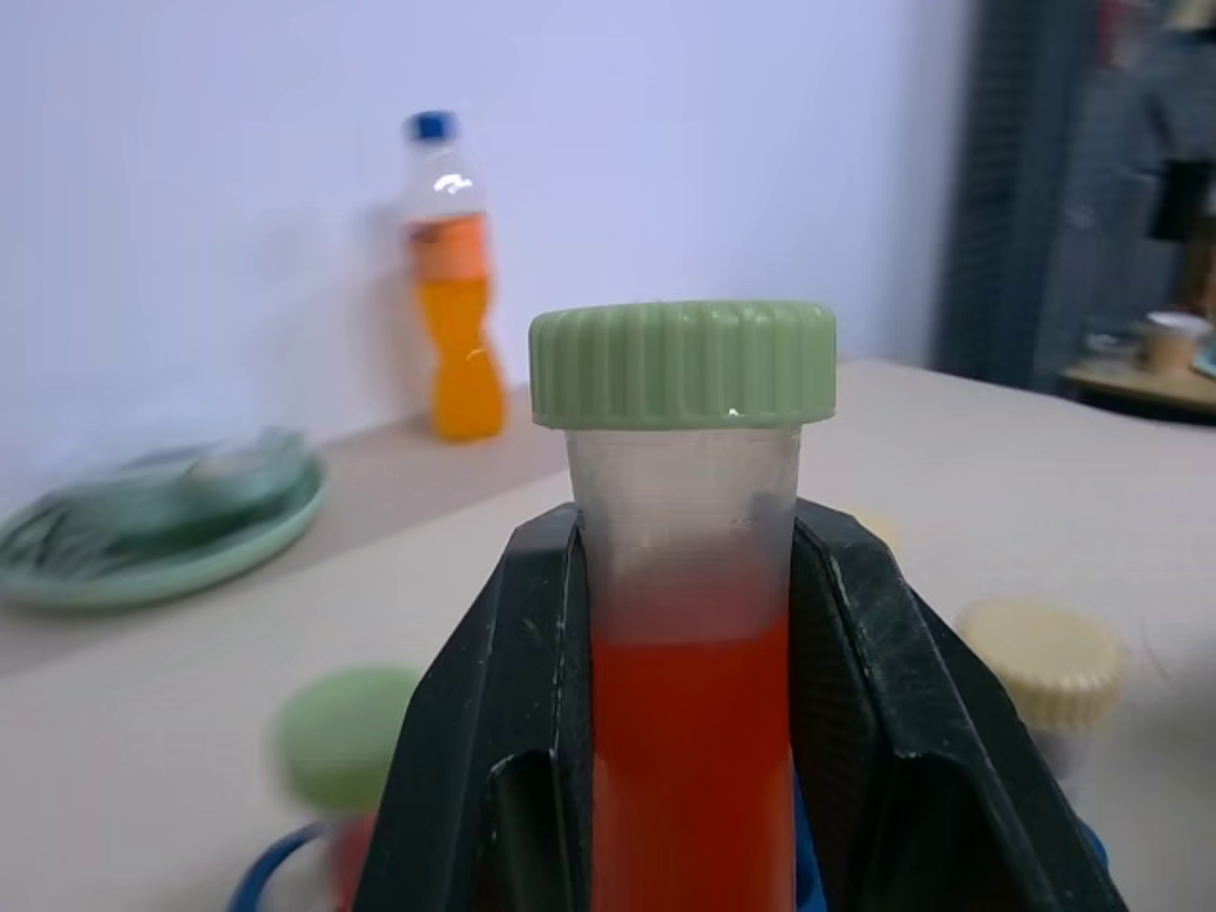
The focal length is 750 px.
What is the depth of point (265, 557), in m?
0.448
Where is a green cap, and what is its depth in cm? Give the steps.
Location: (669, 365)
Opposite edges: (531, 364), (835, 364)
Size in the image = 835 − 531 = 304 px
True size ≈ 3.2 cm
Depth = focal length × true size / size in the image = 750 × 3.2 / 304 = 7.9 cm
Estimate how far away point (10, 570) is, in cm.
42.8
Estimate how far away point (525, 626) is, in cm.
7.0
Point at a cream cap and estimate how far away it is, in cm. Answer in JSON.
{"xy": [1061, 665], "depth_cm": 16.0}
